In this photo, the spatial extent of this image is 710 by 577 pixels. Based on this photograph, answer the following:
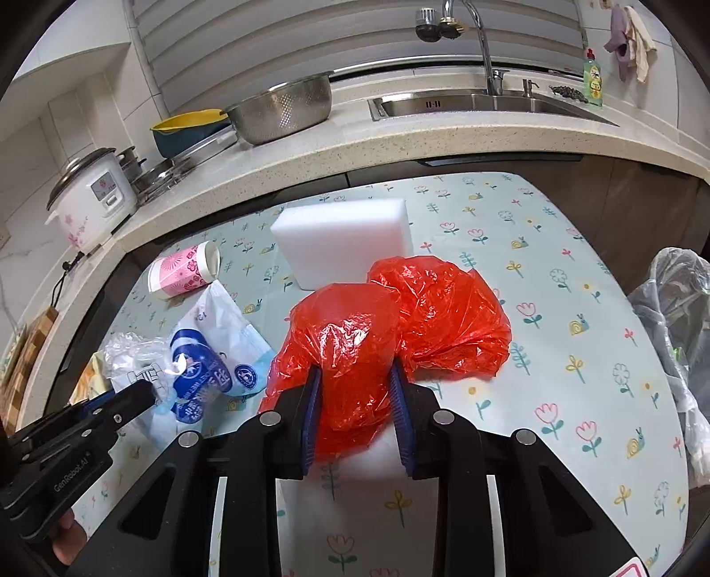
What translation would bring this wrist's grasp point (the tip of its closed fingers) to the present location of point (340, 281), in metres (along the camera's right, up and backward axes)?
(-0.015, 0.050, -0.091)

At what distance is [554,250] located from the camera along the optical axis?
0.200 metres

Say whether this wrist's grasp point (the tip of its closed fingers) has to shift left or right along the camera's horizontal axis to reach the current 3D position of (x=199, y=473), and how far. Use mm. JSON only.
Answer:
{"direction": "left", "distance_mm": 44}

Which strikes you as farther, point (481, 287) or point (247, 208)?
point (247, 208)

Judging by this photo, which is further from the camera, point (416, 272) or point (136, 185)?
point (136, 185)

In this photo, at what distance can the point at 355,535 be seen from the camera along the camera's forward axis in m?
0.104

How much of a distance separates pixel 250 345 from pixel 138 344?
0.153 meters

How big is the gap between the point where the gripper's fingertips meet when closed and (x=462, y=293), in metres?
0.066

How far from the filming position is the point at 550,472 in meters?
0.048

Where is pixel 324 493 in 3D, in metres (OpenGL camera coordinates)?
(-0.018, -0.108, -0.125)

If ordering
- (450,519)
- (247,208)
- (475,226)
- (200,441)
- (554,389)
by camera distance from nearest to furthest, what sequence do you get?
(450,519) → (200,441) → (554,389) → (475,226) → (247,208)

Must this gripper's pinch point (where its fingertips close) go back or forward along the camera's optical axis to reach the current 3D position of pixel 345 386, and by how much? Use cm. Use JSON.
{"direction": "back", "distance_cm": 2.2}

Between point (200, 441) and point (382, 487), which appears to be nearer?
point (200, 441)

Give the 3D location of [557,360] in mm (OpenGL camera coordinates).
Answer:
(128, -40, -139)

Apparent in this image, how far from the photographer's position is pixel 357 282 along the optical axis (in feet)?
0.701

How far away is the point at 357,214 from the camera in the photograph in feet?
0.575

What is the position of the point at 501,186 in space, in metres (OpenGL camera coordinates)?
(0.182, 0.141, -0.293)

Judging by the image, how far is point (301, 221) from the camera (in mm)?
191

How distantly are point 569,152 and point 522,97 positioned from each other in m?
0.476

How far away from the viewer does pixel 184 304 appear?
290 mm

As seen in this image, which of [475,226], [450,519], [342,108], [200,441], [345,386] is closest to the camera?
[450,519]

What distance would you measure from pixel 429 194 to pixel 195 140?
697 millimetres

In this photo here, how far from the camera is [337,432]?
113mm

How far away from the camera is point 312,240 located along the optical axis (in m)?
0.195

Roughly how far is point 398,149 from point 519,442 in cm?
36.0

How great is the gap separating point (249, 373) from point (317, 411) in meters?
0.098

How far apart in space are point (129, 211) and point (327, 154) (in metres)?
0.582
